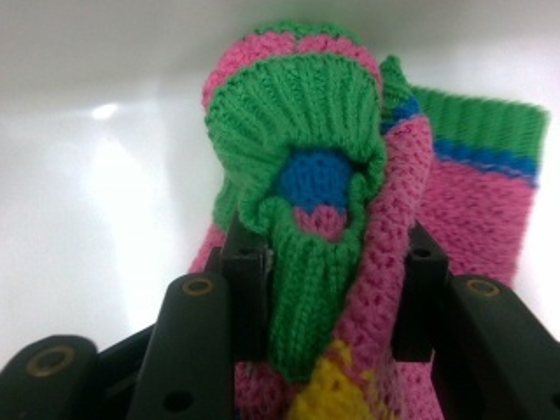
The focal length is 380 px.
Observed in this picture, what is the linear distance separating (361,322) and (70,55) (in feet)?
0.322

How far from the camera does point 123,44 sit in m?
0.100

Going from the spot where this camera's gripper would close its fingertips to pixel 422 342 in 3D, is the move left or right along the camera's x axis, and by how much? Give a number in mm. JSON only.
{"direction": "right", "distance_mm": 20}

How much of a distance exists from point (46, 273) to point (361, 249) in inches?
3.89

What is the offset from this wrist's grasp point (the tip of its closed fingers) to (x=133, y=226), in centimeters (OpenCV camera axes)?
(-5.5, -0.1, 0.9)

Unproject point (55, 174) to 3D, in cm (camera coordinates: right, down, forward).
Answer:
(-7.1, -1.1, 11.9)

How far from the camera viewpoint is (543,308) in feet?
0.435

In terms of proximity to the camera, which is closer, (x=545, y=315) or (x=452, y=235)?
(x=452, y=235)

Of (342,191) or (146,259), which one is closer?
(342,191)

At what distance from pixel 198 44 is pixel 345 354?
0.080 metres

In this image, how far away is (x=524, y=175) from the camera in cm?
10.4

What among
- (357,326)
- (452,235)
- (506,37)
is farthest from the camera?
(506,37)

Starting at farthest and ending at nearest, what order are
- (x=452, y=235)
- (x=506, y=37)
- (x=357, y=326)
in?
(x=506, y=37), (x=452, y=235), (x=357, y=326)

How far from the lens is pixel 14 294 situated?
11.7 cm

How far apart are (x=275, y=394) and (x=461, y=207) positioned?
0.231ft

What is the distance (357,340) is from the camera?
2.72 inches

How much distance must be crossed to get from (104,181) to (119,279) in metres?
0.032

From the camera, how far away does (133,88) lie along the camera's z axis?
4.65 inches

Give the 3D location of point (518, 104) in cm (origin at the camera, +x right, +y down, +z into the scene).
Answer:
(6.8, -3.0, 10.8)

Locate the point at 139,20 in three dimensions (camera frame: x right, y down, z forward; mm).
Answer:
(-35, -47, 93)

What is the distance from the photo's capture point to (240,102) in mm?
86

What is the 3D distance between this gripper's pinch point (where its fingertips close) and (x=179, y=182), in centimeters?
4.5

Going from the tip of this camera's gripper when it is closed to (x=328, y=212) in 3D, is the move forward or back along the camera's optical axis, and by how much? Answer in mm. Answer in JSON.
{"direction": "back", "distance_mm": 31}

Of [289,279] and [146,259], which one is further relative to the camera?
[146,259]

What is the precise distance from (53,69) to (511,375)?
0.123 m

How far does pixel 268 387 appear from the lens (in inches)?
3.05

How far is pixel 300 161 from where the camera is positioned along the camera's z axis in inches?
3.31
